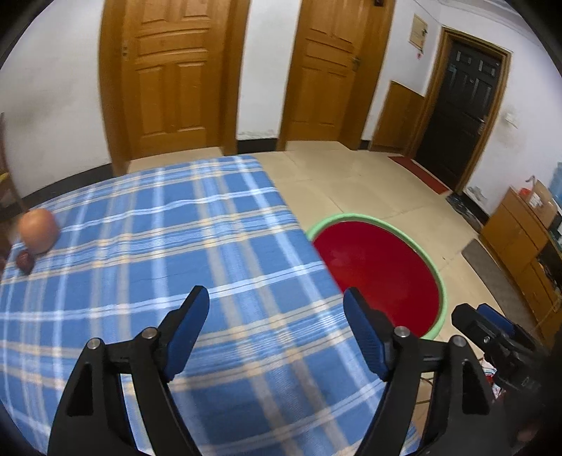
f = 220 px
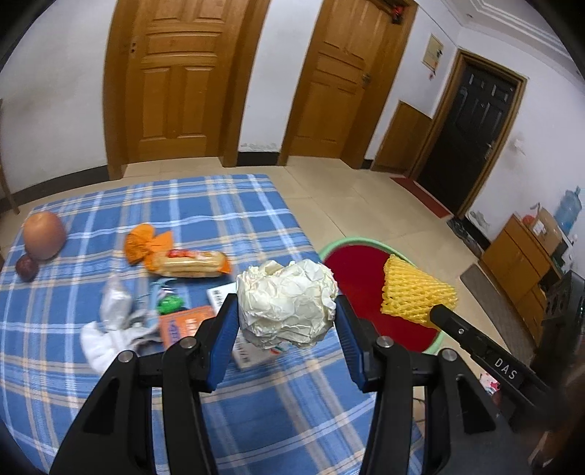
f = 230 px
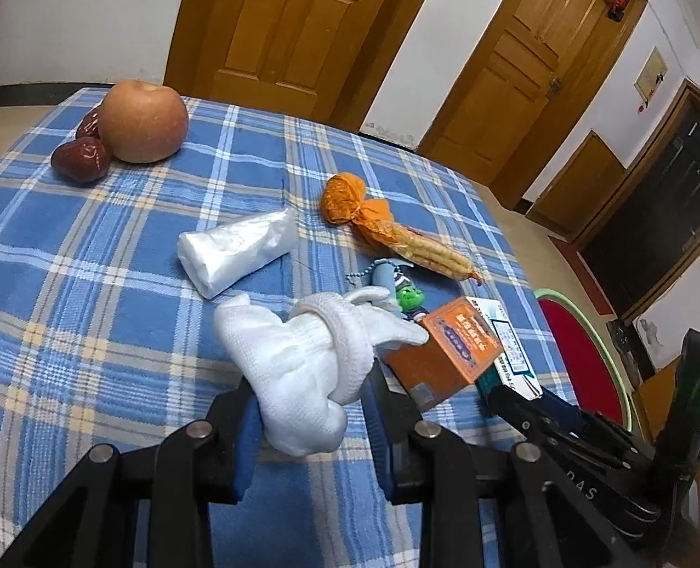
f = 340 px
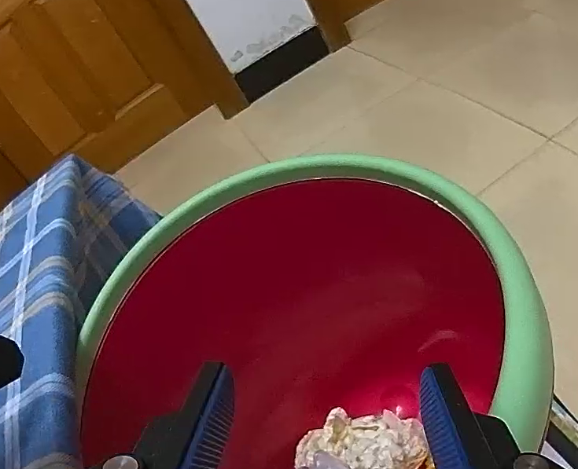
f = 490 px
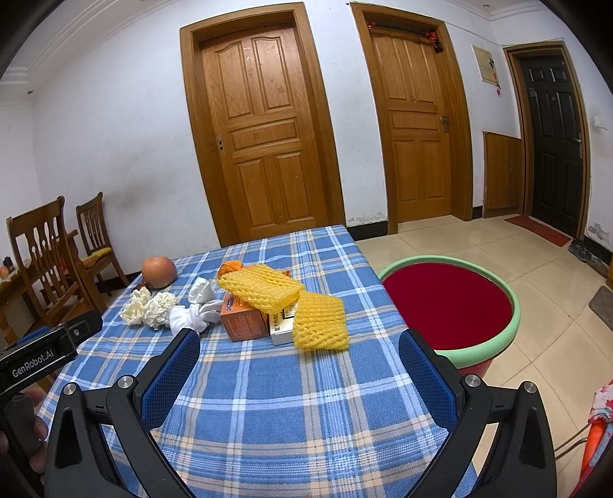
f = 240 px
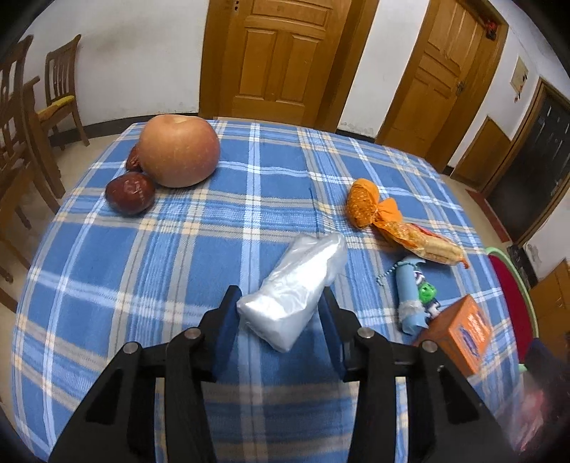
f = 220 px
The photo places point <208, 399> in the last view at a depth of 90 mm.
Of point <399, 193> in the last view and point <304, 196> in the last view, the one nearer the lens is point <304, 196> in the last view.
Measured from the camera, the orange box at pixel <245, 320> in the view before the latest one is 253 mm away.
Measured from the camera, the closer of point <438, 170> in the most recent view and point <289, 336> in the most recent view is point <289, 336> in the most recent view.
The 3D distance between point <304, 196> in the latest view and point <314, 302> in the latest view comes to 118 mm.
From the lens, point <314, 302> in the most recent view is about 105 mm away.
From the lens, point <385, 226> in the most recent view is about 179 mm away.
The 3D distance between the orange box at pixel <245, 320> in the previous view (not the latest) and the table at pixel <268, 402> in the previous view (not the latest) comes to 98 mm.
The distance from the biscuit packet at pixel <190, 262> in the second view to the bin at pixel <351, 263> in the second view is 293 mm.
